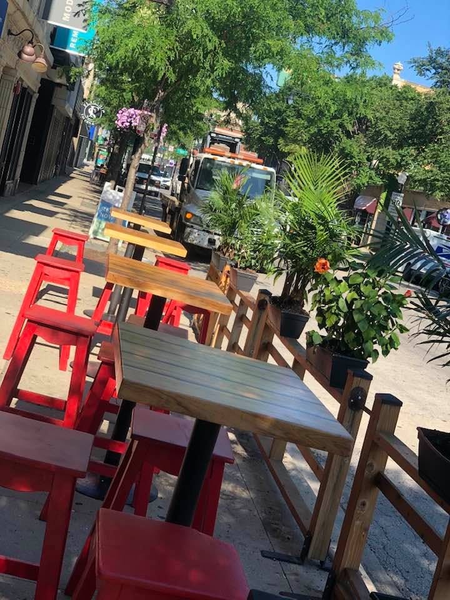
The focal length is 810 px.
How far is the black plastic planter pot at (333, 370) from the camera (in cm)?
468.8
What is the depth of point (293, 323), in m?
5.988
